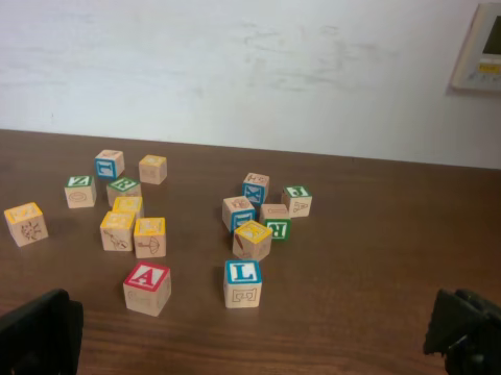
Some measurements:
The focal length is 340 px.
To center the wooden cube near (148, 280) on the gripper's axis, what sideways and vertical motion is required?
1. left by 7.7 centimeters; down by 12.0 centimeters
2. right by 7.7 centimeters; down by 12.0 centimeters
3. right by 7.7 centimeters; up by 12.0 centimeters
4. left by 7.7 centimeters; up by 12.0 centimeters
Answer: 1.
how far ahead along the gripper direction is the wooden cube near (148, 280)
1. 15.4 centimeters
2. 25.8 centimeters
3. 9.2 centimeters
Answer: 1.
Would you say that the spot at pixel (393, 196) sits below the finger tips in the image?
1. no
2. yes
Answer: 1.
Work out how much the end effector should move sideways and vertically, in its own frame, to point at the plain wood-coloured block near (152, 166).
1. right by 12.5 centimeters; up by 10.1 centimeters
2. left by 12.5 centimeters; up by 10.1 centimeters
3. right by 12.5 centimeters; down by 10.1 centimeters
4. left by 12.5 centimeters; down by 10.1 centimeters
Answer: 4.
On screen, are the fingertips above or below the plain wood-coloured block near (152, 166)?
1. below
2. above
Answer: 1.
